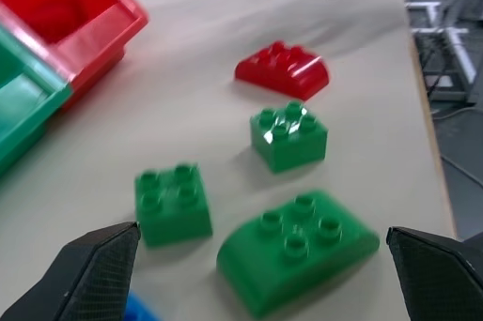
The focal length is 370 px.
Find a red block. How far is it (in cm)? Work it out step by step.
Location: (291, 71)
Opposite edges: (249, 56), (328, 82)
Span in pixels = √((328 - 249)² + (82 - 56)²) = 83 px
Physical span ≈ 5.9 cm
Distance from the camera = focal length × physical span / span in pixels = 370 × 5.9 / 83 = 26.3 cm
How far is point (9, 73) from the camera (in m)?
0.223
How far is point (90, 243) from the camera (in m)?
0.078
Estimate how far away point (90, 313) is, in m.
0.068
